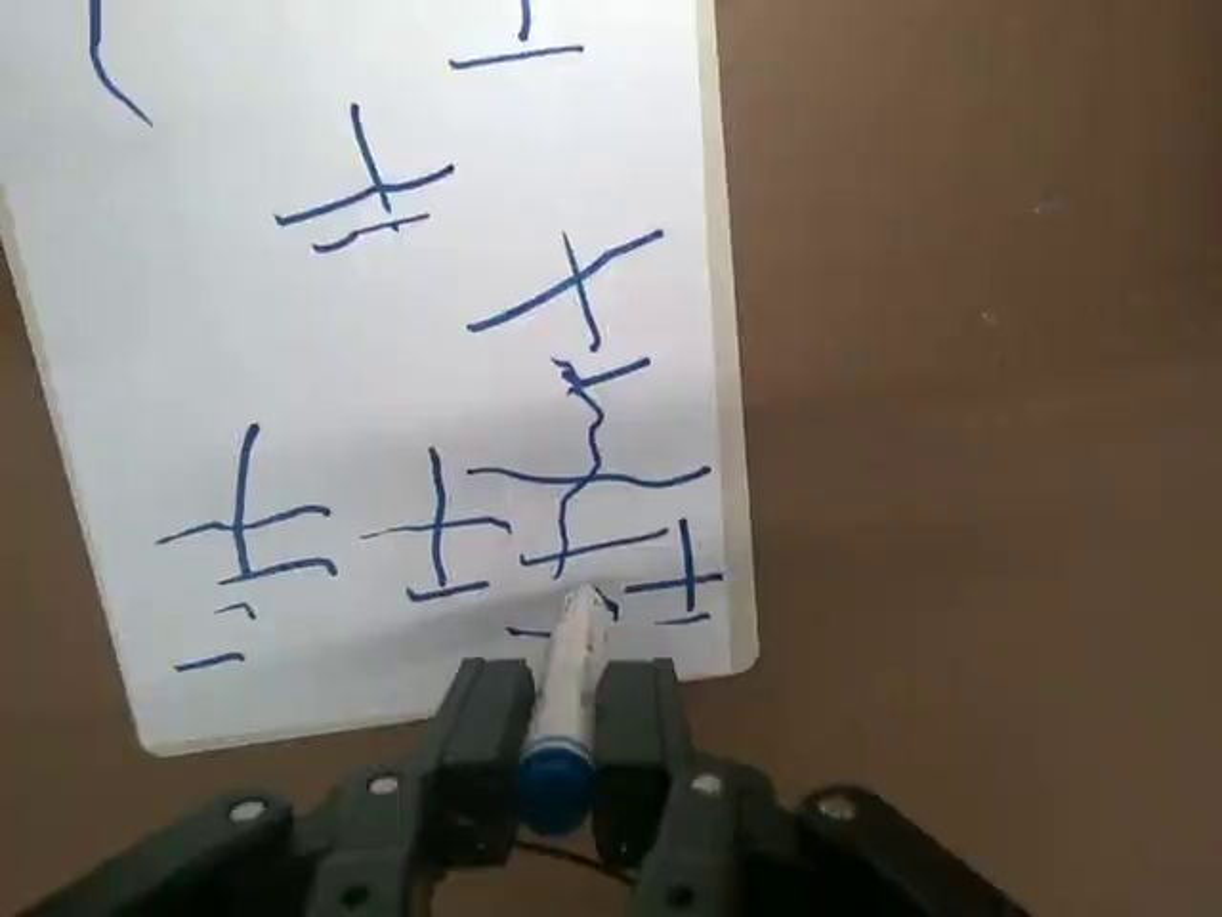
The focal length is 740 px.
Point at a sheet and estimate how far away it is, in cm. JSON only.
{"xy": [361, 285], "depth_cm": 23.4}
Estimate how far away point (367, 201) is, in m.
0.229
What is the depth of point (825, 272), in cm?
24.9
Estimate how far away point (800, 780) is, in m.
0.290
